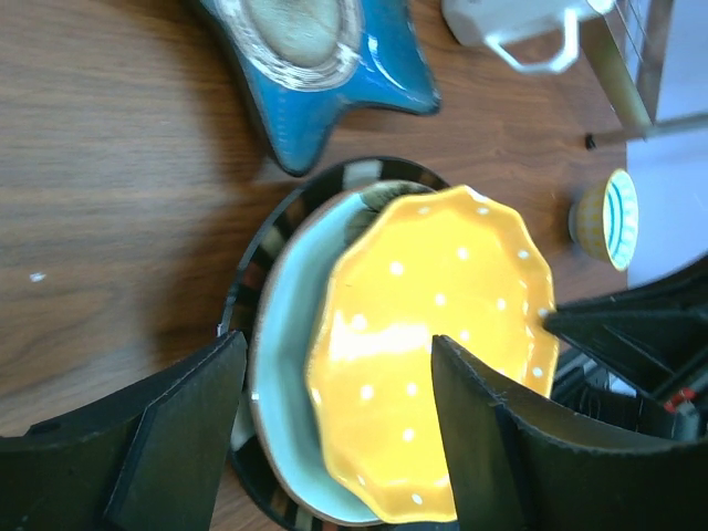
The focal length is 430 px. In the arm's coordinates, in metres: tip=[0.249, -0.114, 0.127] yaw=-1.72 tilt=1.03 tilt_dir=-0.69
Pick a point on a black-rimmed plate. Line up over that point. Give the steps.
Black-rimmed plate: at (245, 290)
Going straight down, the gripper lands at: (256, 321)
Gap right in the image ~ -0.001 m
Gap up in the image ~ 0.013 m
Image right, in the arm's axes = (cos(yaw), sin(yaw)) = (cos(-1.72), sin(-1.72)) = (-0.149, -0.989)
Image up, in the arm's axes = (-sin(yaw), cos(yaw)) = (0.989, -0.149)
Move = gap right * image right + gap up * image up = -0.001 * (-0.149, -0.989) + 0.013 * (0.989, -0.149) = (0.013, -0.001) m
Goal = tip + move = (0.249, -0.114) + (0.013, -0.001) = (0.262, -0.115) m
Length of the move = sqrt(0.013**2 + (-0.001)**2) = 0.013 m
Lined up before the move (within 0.02 m)? 0.013 < 0.02, so yes
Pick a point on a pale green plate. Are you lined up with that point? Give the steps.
Pale green plate: at (290, 365)
Going straight down, the gripper lands at: (256, 321)
Gap right in the image ~ 0.018 m
Gap up in the image ~ -0.023 m
Image right, in the arm's axes = (cos(yaw), sin(yaw)) = (cos(-1.72), sin(-1.72)) = (-0.149, -0.989)
Image up, in the arm's axes = (-sin(yaw), cos(yaw)) = (0.989, -0.149)
Move = gap right * image right + gap up * image up = 0.018 * (-0.149, -0.989) + (-0.023) * (0.989, -0.149) = (-0.025, -0.014) m
Goal = tip + move = (0.249, -0.114) + (-0.025, -0.014) = (0.224, -0.128) m
Length of the move = sqrt((-0.025)**2 + (-0.014)**2) = 0.029 m
Lined up (within 0.02 m)? 0.029 >= 0.02, so no
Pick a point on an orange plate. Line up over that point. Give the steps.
Orange plate: at (416, 304)
Going straight down, the gripper lands at: (256, 321)
Gap right in the image ~ 0.101 m
Gap up in the image ~ 0.002 m
Image right, in the arm's axes = (cos(yaw), sin(yaw)) = (cos(-1.72), sin(-1.72)) = (-0.149, -0.989)
Image up, in the arm's axes = (-sin(yaw), cos(yaw)) = (0.989, -0.149)
Move = gap right * image right + gap up * image up = 0.101 * (-0.149, -0.989) + 0.002 * (0.989, -0.149) = (-0.013, -0.100) m
Goal = tip + move = (0.249, -0.114) + (-0.013, -0.100) = (0.236, -0.214) m
Length of the move = sqrt((-0.013)**2 + (-0.100)**2) = 0.101 m
Lined up before the move (within 0.02 m)? 0.101 >= 0.02, so no
